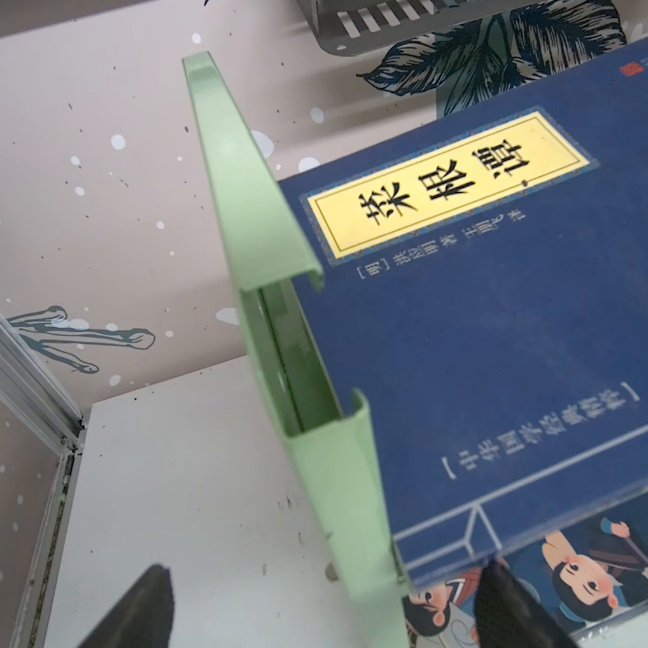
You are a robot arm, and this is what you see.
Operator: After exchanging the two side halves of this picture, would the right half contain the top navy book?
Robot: no
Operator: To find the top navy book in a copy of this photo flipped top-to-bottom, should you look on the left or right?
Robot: right
